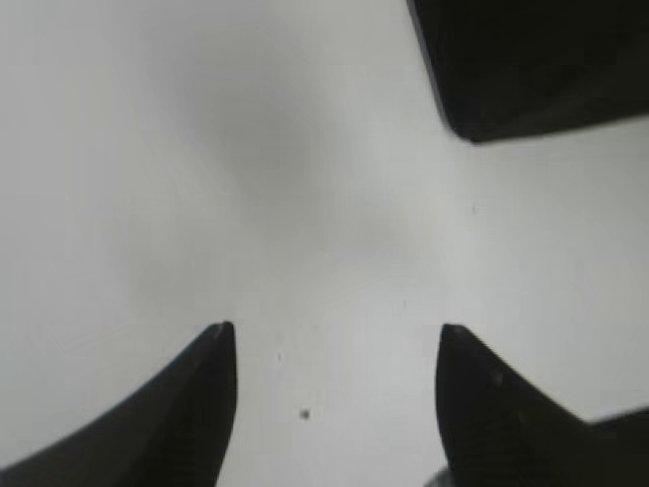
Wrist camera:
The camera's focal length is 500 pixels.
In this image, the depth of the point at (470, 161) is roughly 233 mm.
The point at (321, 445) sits 254 mm from the camera.
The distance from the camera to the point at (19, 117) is 229 mm.
